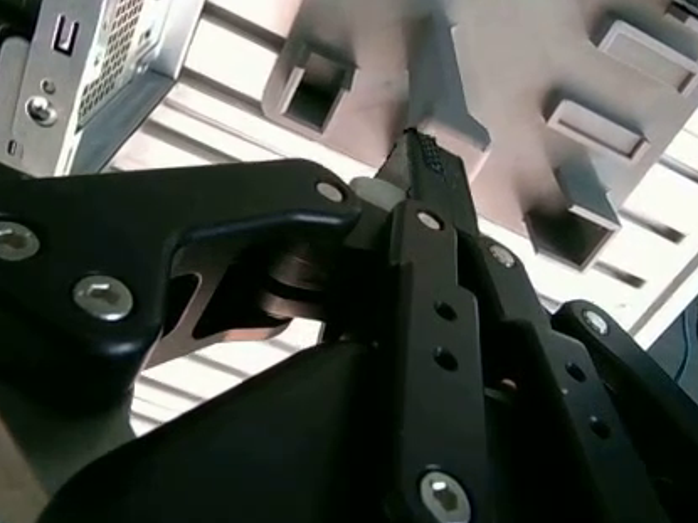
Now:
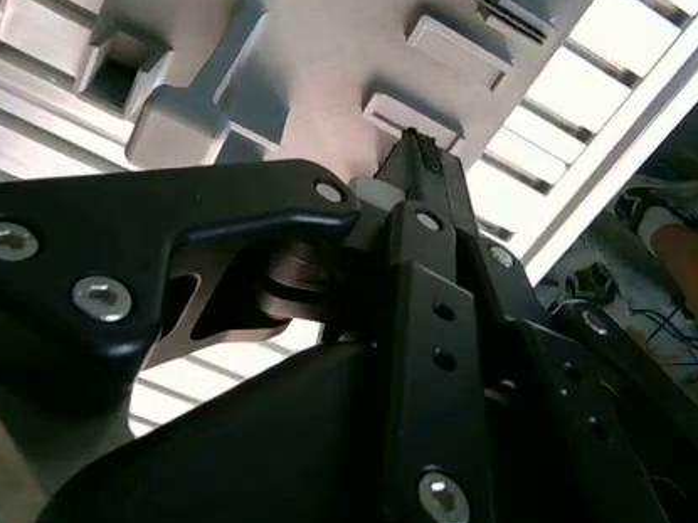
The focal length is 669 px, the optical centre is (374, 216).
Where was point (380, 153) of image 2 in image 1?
[559, 161]
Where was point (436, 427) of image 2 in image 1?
on the gripper
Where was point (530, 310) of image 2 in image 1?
on the gripper
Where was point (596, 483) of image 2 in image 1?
on the gripper
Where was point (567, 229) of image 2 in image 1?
out of view
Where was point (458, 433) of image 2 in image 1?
on the gripper
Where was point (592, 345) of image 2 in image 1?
on the gripper
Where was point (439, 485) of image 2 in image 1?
on the gripper
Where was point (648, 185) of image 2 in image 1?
out of view
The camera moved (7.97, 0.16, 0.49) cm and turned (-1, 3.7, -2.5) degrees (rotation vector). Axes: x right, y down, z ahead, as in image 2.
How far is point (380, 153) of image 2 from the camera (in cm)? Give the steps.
Match in image 1: (559, 161)
Lens distortion: small
Without the rotation = (559, 161) rotated by (1, -3.7, 2.5) degrees = (516, 157)
Shift in x = 516 − 380 = 136 px
Pixels from centre = 516 − 374 = 142 px
Depth = (focal length × move right − pixels from centre × move ahead) / shift = (669 × 7.97 − 142 × 0.49) / 136 = (5331.93 − 69.58) / 136 = 5262.35 / 136 = 38.7 cm
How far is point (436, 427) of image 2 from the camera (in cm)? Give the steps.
Match in image 1: it moves with the camera, so can't triangulate
Estimated depth ≈ 7.5 cm
